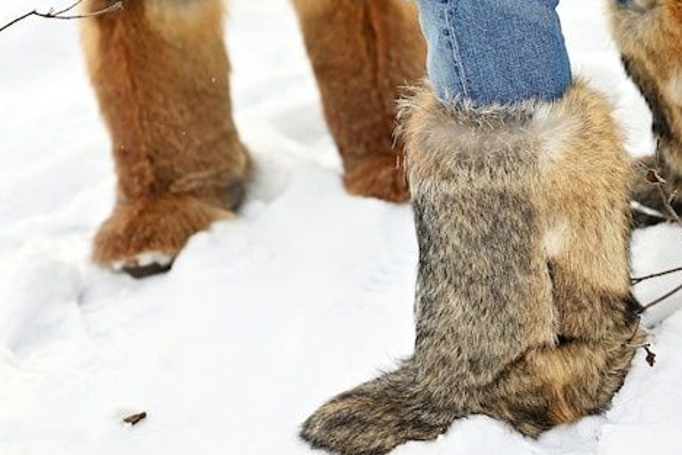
<question>Guess how far the brown fur boot at pixel (504, 276) is from the lens.
[1] 1.59 m [2] 0.65 m [3] 0.41 m [4] 1.02 m</question>
<answer>1</answer>
<question>Along its longest axis, how long is the brown fur boot at pixel (504, 276)?
[1] 0.65 m [2] 0.37 m [3] 1.16 m</question>
<answer>2</answer>
